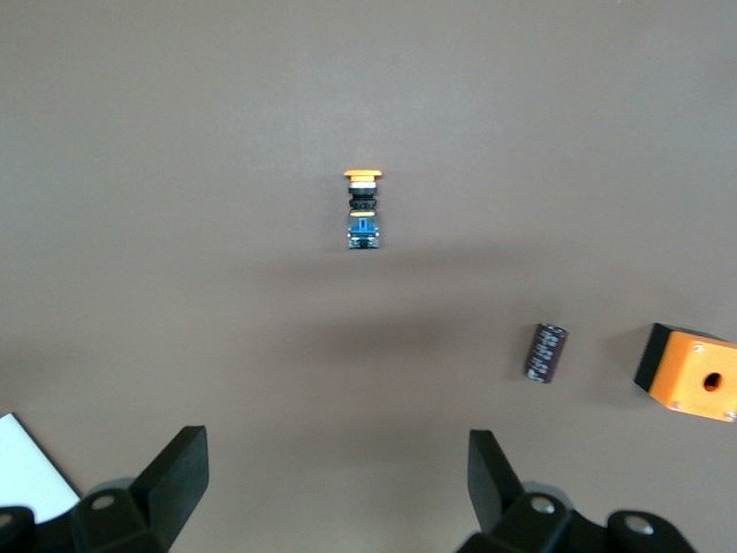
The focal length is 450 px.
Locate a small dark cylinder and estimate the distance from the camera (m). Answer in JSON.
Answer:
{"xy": [546, 353], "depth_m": 0.492}

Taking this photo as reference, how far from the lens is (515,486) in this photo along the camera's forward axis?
11.4cm

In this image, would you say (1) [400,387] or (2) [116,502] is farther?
(1) [400,387]

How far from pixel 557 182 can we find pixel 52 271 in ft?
1.86

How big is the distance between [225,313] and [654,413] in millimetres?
522

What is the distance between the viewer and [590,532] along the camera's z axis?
10.1 cm

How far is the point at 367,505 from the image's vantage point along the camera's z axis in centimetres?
55.9

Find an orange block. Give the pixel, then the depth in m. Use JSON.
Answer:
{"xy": [689, 371], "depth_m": 0.454}

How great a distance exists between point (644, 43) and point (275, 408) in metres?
0.56

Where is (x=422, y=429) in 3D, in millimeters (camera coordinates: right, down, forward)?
(61, 182, 536)

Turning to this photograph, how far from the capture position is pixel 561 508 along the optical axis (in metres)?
0.10

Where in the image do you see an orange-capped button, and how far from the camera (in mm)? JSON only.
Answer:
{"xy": [363, 206], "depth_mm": 451}

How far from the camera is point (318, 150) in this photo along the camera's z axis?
0.47 m

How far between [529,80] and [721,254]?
29.0 cm

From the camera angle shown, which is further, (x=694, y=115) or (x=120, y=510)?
(x=694, y=115)

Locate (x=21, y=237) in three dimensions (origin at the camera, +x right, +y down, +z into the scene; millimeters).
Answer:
(-387, -45, 488)

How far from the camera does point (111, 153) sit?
1.538ft

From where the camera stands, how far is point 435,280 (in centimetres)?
49.7

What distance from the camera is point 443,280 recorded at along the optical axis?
49.7 cm

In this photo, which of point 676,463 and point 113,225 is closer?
point 113,225
